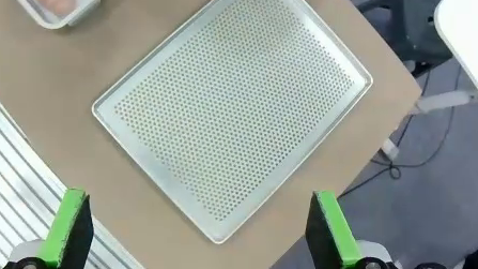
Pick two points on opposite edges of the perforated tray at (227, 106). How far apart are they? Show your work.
Real span: about 30.6 cm
Edge pixels: (175, 32), (297, 166)
Apparent span = sqrt((297 - 175)^2 + (166 - 32)^2) = 181 px
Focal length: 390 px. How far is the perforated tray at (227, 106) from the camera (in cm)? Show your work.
Depth = focal length * real span / apparent span = 390 * 30.6 / 181 = 65.9 cm
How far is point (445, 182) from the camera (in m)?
1.600
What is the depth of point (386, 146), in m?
1.546
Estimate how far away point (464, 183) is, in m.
1.614
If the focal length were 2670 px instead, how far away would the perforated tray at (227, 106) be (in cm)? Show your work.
Depth = focal length * real span / apparent span = 2670 * 30.6 / 181 = 451.4 cm
